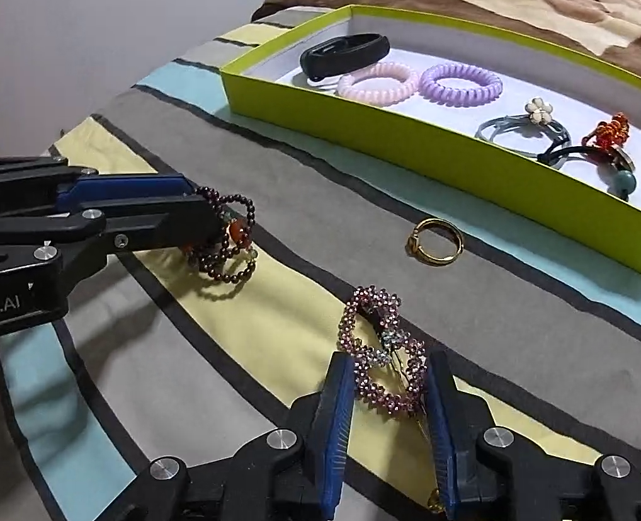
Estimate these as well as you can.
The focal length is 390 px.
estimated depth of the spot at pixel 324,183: 7.4 inches
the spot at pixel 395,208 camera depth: 6.8 inches
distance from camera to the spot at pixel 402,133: 6.7 inches
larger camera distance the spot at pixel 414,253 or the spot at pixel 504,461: the spot at pixel 414,253
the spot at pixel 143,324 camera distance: 6.0 inches
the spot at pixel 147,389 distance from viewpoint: 5.3 inches
